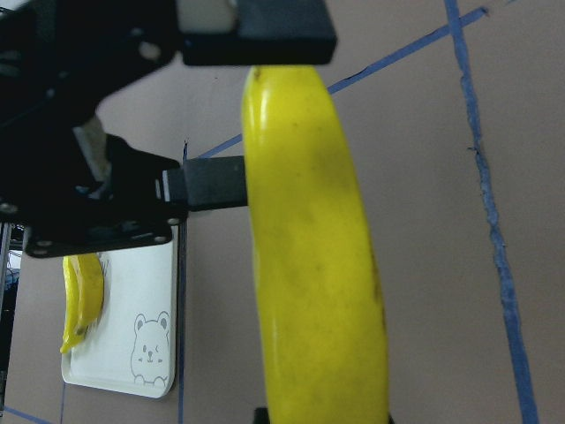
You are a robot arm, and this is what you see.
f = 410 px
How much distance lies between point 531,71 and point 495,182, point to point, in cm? 8.2 cm
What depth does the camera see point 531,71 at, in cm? 29.1 cm
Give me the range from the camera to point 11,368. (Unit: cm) 102.0 cm
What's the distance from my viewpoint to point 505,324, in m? 0.277 m
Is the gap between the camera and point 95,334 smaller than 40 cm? no
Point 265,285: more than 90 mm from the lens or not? yes
